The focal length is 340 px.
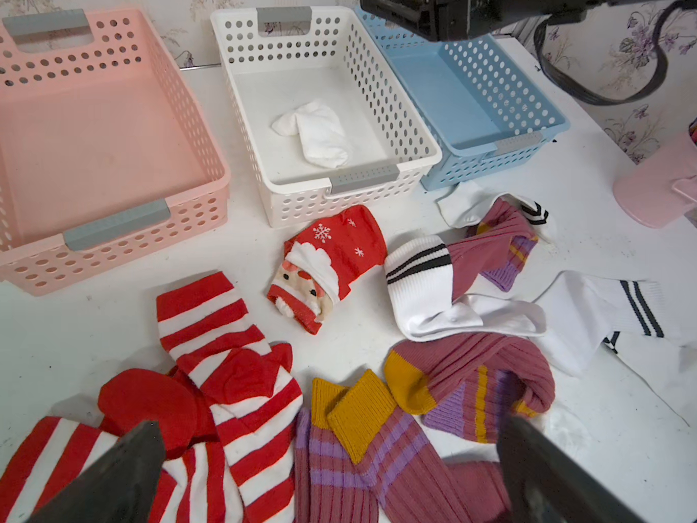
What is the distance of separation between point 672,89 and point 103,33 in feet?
2.901

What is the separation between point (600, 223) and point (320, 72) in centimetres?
47.9

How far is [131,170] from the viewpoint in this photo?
392mm

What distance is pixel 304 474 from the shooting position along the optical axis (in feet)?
0.926

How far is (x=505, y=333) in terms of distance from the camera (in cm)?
35.8

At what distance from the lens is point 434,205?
0.473 metres

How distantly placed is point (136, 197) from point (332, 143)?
0.793ft

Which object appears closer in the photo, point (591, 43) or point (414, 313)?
point (414, 313)

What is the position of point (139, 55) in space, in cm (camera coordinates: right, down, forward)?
(-28.6, -26.3, 44.1)

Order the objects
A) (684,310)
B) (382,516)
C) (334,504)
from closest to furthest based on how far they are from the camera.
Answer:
(334,504), (382,516), (684,310)

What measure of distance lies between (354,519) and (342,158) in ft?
1.146

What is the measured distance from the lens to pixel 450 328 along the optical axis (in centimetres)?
37.0

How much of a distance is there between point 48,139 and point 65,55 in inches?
4.03

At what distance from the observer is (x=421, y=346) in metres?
0.362

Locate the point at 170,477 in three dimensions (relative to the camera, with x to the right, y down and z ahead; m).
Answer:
(-0.128, 0.144, 0.248)

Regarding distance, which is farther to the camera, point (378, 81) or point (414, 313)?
point (378, 81)

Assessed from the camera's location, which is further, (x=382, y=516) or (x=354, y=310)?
(x=354, y=310)

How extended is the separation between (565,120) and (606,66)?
330 mm

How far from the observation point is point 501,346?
1.119 feet

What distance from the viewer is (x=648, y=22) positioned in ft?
1.972

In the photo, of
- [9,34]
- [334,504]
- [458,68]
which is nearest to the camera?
[334,504]

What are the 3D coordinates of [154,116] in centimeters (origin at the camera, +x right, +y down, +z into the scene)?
(-25.7, -18.0, 43.2)

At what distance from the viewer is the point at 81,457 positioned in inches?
10.09
